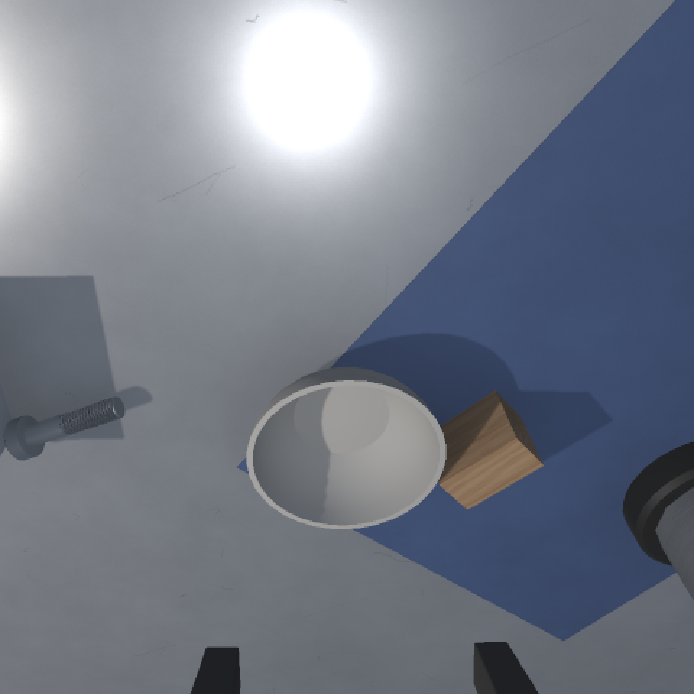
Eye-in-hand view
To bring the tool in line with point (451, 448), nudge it right.
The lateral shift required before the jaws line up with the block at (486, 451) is 3.0 in to the right.
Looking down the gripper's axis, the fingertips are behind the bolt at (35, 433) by 7.1 in.
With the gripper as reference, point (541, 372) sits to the right.
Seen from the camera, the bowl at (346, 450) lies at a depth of 14.0 in.
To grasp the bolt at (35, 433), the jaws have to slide left.
